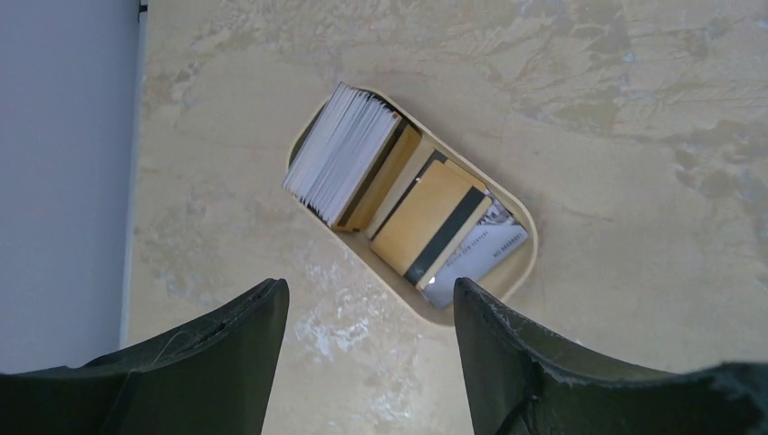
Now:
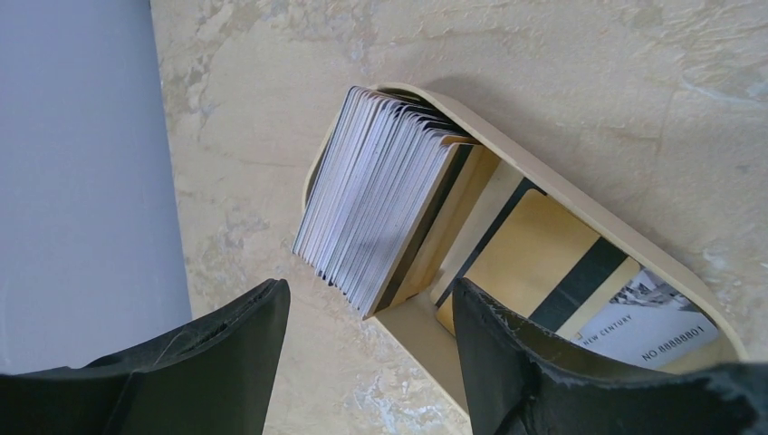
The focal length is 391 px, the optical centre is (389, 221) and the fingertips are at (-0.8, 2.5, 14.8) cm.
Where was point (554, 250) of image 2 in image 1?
[447, 195]
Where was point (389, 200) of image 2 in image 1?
[358, 147]
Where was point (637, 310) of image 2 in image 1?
[490, 228]
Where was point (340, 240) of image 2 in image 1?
[321, 173]
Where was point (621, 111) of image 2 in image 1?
[483, 122]
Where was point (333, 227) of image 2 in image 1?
[317, 165]
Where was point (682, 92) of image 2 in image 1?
[510, 115]
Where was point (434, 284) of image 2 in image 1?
[370, 225]
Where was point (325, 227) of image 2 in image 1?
[311, 165]
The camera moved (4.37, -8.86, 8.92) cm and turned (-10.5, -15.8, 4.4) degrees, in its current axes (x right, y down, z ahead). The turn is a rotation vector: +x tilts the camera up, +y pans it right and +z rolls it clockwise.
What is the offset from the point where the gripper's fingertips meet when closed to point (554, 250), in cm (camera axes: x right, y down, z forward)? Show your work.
In image 1: (447, 195)
Lens distortion: small
Corrected for the turn = (447, 195) rotated by (10.5, 15.8, -4.4) degrees = (564, 106)
Shift in y = 106 − 250 = -144 px
Pixels from centre = 106 − 221 = -115 px
Depth = (focal length × move down − pixels from centre × move ahead) / shift = (391 × (-8.86) − (-115) × 8.92) / (-144) = (-3464.26 − (-1025.8)) / (-144) = -2438.46 / (-144) = 16.9 cm
Right of the camera = (x − centre x) × depth / focal length = (554 − 389) × 16.9 / 391 = 7.1 cm
Down from the camera = (y − centre y) × depth / focal length = (250 − 221) × 16.9 / 391 = 1.3 cm
Offset = (right, down, depth) − fingertips = (7.1, 1.3, 16.9) − (-0.8, 2.5, 14.8) = (7.9, -1.2, 2.1) cm
Between the fingers? no
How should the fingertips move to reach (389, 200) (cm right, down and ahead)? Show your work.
In image 1: (358, 147)
Lens distortion: small
Corrected for the turn = (358, 147) rotated by (10.5, 15.8, -4.4) degrees = (459, 66)
Shift in y = 66 − 200 = -134 px
Pixels from centre = 66 − 221 = -155 px
Depth = (focal length × move down − pixels from centre × move ahead) / shift = (391 × (-8.86) − (-155) × 8.92) / (-134) = (-3464.26 − (-1382.6)) / (-134) = -2081.66 / (-134) = 15.5 cm
Right of the camera = (x − centre x) × depth / focal length = (389 − 389) × 15.5 / 391 = 0.0 cm
Down from the camera = (y − centre y) × depth / focal length = (200 − 221) × 15.5 / 391 = -0.8 cm
Offset = (right, down, depth) − fingertips = (0.0, -0.8, 15.5) − (-0.8, 2.5, 14.8) = (0.8, -3.3, 0.7) cm
Between the fingers? no
